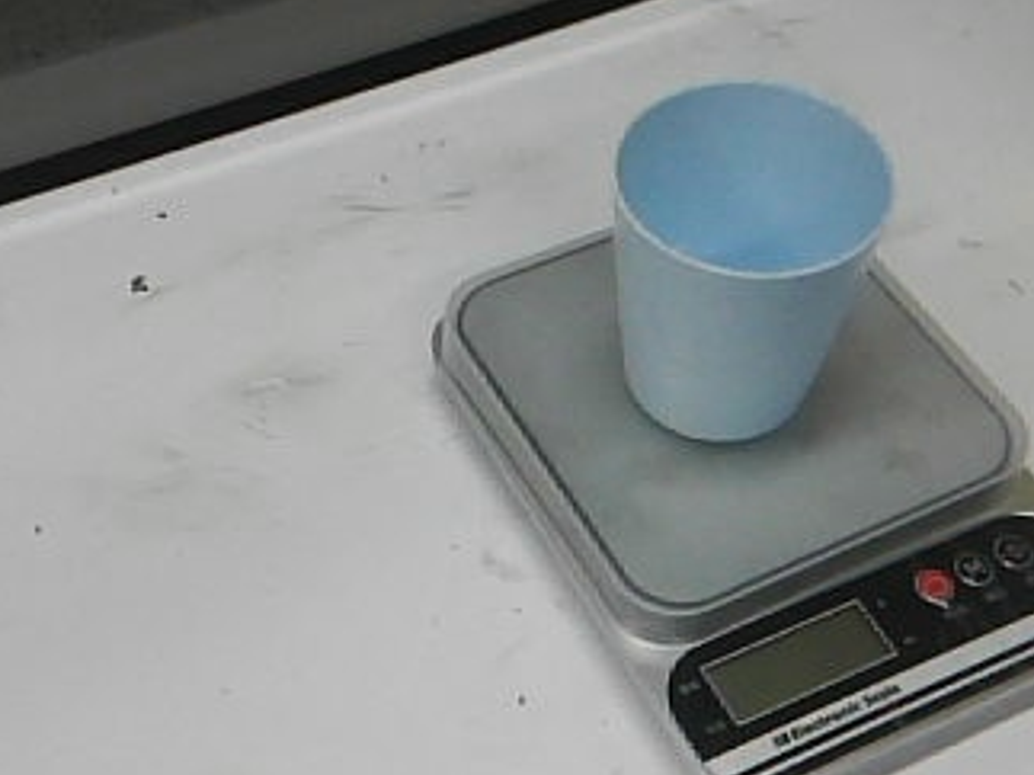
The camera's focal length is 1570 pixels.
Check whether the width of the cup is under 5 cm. Nope.
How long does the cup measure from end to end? 9.8 cm, roughly.
